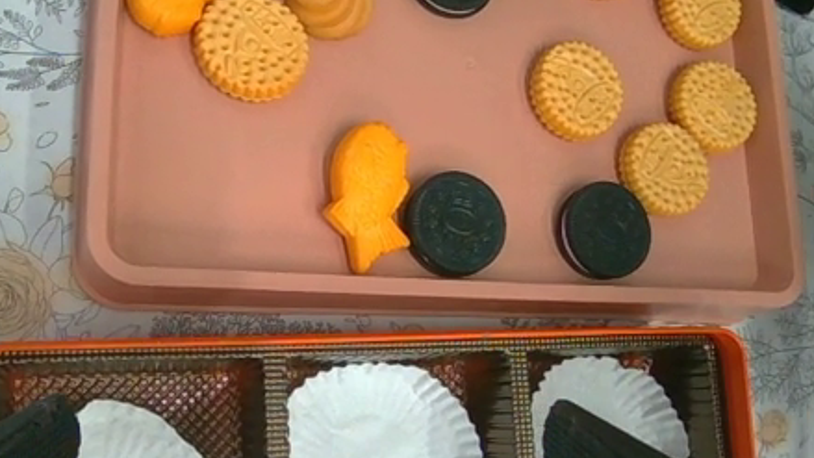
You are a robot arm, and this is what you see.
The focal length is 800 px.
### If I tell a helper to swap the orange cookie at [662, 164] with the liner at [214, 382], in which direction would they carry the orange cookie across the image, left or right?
left

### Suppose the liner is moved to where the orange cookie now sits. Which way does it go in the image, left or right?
right

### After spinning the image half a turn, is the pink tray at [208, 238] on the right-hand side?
yes

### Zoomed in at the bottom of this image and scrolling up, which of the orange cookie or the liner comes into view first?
the liner

